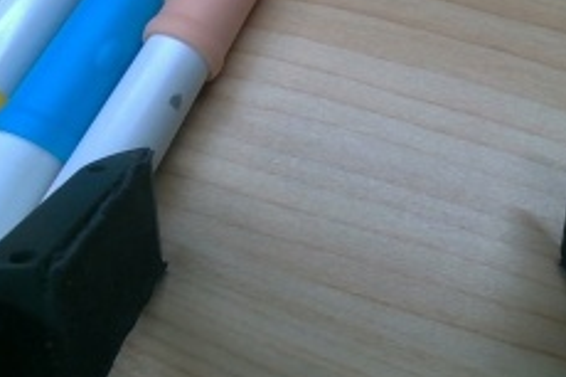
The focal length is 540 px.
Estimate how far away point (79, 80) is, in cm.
10.3
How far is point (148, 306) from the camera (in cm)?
9.8
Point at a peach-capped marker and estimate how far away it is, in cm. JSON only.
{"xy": [198, 38], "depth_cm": 11.0}
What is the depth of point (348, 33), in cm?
12.8
